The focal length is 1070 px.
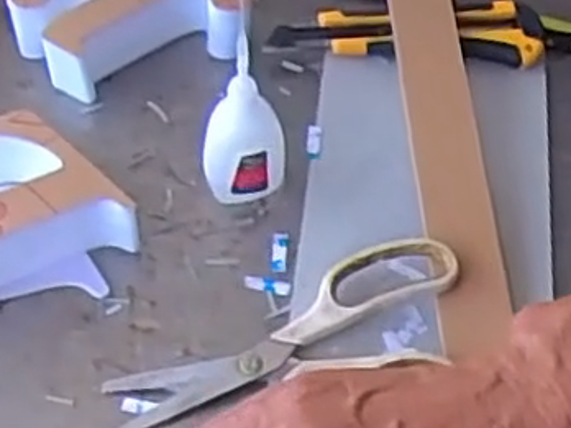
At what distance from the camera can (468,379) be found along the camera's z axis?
13.10 inches

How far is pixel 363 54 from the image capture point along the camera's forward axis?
65.8 cm

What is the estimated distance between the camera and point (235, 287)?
56.5 cm

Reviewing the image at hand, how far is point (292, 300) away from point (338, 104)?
0.462 feet

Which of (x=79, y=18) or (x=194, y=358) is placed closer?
(x=194, y=358)

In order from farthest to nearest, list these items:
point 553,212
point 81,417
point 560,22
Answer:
1. point 560,22
2. point 553,212
3. point 81,417

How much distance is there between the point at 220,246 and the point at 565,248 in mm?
191

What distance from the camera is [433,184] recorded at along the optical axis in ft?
1.918

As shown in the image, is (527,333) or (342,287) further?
(342,287)

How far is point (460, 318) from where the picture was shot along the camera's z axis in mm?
546

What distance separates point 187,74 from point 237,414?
1.140ft

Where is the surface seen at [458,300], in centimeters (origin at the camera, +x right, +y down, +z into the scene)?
(9.0, 4.5, 54.9)

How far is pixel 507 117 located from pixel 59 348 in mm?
294

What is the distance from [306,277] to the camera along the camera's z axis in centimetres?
56.8

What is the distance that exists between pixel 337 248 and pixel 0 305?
0.586ft

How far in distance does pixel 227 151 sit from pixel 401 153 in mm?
116

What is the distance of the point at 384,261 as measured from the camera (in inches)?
22.26

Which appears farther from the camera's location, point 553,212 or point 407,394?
point 553,212

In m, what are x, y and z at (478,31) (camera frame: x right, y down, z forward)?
(0.119, -0.112, 0.661)

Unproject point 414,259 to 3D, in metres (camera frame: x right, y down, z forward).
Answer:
(0.068, 0.024, 0.564)

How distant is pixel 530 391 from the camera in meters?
0.325

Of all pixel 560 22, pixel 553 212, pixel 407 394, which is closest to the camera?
pixel 407 394

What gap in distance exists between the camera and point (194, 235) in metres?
0.587
